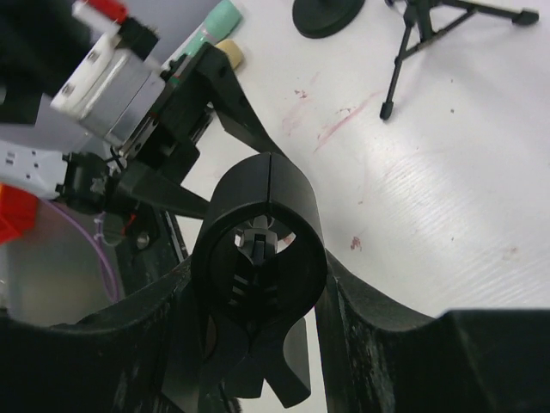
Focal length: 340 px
Less than 50 centimetres from the camera: is that where the spot at (106, 256) is? (Y/N) Answer: N
How far into the scene is the spot at (365, 111), counting from the camera? Answer in a sentence. Answer: Looking through the camera, the spot at (365, 111) is about 43.2 centimetres away.
Distance from camera: which is greater, the spot at (161, 312) or the spot at (192, 345)? Answer in a sentence. Answer: In terms of distance to the camera, between the spot at (161, 312) and the spot at (192, 345) the larger belongs to the spot at (192, 345).
What depth would a depth sensor at the camera report for the spot at (141, 364)? Answer in a sentence. Answer: The camera sees the spot at (141, 364) at a depth of 6.6 centimetres.
camera to the spot at (351, 300) distance pls
Answer in a sentence. Answer: From where the picture was taken, the spot at (351, 300) is about 8.5 centimetres away.
Straight-line distance, the spot at (365, 111) to the spot at (106, 256)? Answer in a sentence. Answer: Measured point to point, the spot at (365, 111) and the spot at (106, 256) are 52.6 centimetres apart.
Find the distance between the spot at (173, 360) and the camera. Answer in a sentence. Answer: The camera's distance to the spot at (173, 360) comes out to 8.6 centimetres.
Find the real distance, not the image one, between the spot at (141, 364) and the spot at (351, 300). Answer in a sentence. Answer: The Euclidean distance from the spot at (141, 364) to the spot at (351, 300) measures 5.0 centimetres.
